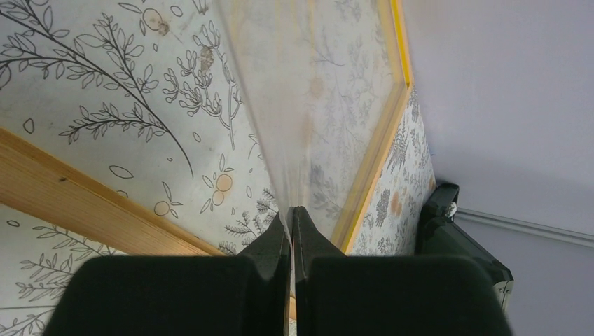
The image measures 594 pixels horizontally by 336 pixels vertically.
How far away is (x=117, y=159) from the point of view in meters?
0.132

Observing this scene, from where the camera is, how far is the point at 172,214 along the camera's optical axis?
15.9 cm

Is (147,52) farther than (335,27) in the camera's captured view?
No

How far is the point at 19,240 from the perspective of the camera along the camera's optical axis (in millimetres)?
108

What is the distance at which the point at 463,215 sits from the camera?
96.0cm

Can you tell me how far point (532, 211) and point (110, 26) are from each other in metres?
0.973

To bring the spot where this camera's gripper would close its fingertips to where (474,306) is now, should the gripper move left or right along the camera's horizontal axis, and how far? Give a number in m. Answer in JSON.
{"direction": "right", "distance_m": 0.020}

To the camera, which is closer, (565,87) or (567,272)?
(565,87)

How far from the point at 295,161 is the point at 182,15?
5.24 inches

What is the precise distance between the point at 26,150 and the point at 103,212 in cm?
3.6

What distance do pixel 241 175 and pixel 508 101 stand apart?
1.510 ft

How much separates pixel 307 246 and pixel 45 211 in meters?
0.100

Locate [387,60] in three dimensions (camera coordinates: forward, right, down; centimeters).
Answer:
(37.4, 11.1, -13.8)

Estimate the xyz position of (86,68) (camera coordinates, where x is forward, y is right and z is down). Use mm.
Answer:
(116, -83, -40)

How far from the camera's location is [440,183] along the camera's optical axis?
0.828 metres

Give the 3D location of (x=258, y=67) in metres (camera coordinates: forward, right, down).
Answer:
(0.192, -0.026, -0.067)

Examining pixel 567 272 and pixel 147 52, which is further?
pixel 567 272

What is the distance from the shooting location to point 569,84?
0.391 metres

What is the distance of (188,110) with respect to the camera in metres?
0.157

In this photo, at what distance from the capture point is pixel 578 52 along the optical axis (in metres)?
0.347

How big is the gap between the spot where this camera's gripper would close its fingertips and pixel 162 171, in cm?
6.8

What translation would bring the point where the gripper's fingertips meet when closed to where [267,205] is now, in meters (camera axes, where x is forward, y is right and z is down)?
(0.075, -0.021, 0.007)

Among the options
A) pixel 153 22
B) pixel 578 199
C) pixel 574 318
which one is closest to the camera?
pixel 153 22

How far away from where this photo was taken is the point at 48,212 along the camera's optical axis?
0.367ft

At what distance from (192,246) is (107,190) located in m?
0.058

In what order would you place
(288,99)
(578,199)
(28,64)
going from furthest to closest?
(578,199) → (288,99) → (28,64)

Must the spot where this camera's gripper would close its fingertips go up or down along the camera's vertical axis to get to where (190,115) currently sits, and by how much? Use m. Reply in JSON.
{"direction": "up", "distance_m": 0.048}
